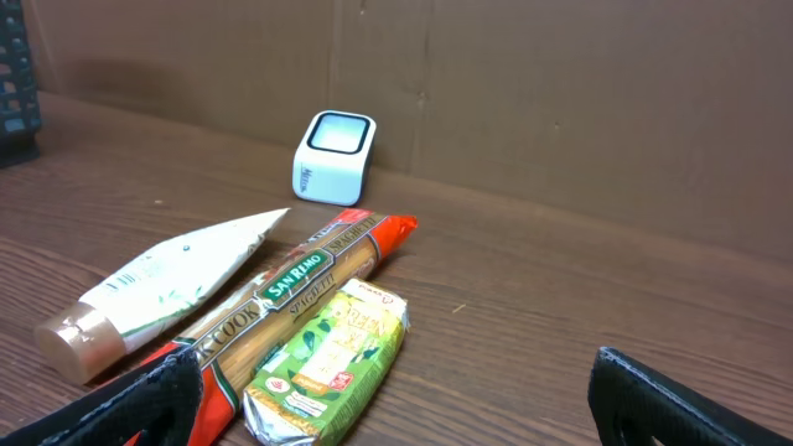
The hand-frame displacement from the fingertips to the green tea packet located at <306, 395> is 5.3 centimetres left, 12.5 centimetres down and 10.4 centimetres forward.
